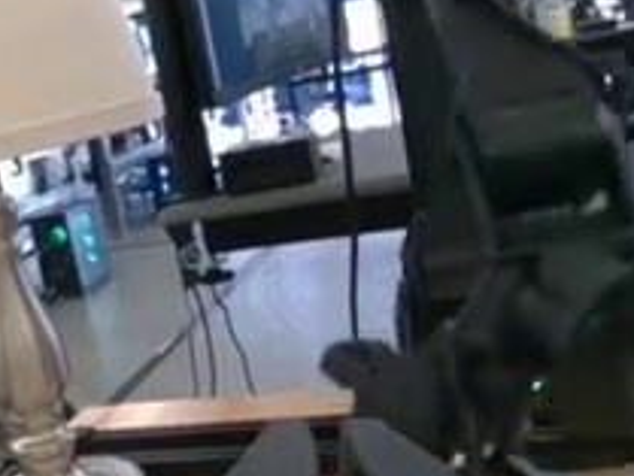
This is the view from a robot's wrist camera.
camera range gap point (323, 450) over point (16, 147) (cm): 22.1
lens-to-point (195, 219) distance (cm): 125.8
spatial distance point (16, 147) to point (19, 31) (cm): 6.6
